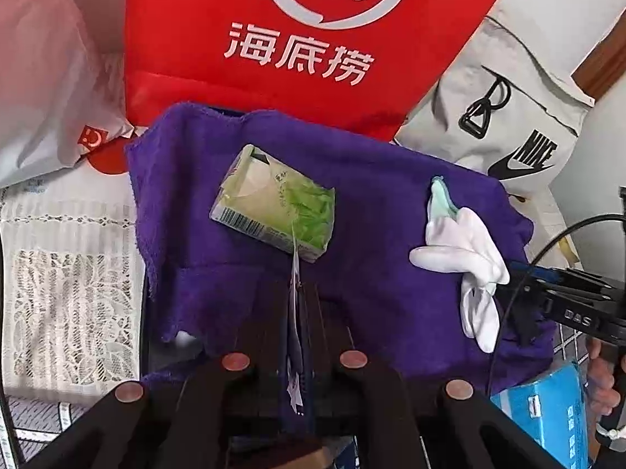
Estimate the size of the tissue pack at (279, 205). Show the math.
Real size ≈ 7.8 cm
Opposite edges: (224, 178), (332, 231)
Apparent size = sqrt((332 - 224)^2 + (231 - 178)^2) = 120 px
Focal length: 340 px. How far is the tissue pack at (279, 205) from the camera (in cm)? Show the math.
Distance from the camera = focal length * real size / apparent size = 340 * 7.8 / 120 = 22.1 cm
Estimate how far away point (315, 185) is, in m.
0.235
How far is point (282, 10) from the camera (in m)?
0.173
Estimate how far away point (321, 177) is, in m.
0.267
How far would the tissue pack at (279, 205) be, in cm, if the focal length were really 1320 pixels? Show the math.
Distance from the camera = focal length * real size / apparent size = 1320 * 7.8 / 120 = 85.8 cm
